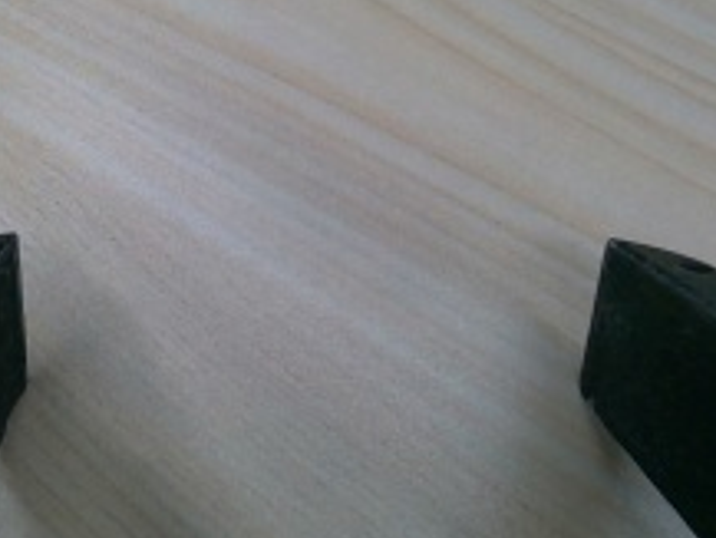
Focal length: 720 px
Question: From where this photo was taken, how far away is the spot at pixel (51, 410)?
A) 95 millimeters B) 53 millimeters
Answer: A)

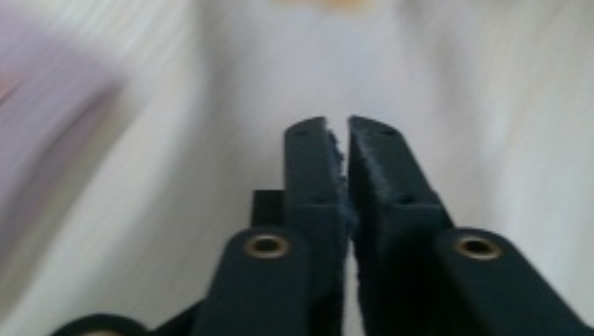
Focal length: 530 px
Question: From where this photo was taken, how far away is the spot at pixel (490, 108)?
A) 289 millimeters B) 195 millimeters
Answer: B)

